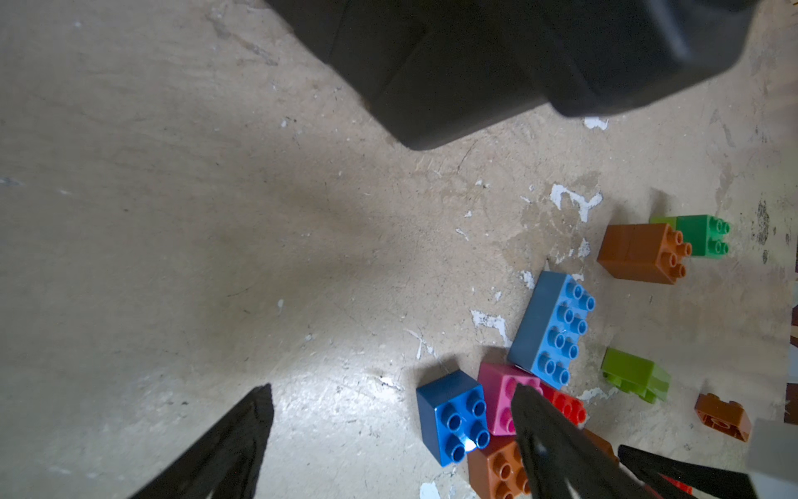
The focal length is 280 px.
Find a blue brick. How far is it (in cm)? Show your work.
Location: (453, 416)
Edge pixels: (420, 422), (486, 413)
Apparent size = √((486 - 420)² + (422 - 413)²) = 67 px
True size ≈ 3.5 cm
Depth = focal length × true size / apparent size = 280 × 3.5 / 67 = 14.6 cm
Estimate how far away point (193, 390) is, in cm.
11.4
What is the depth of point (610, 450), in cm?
21.0
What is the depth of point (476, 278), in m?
0.17
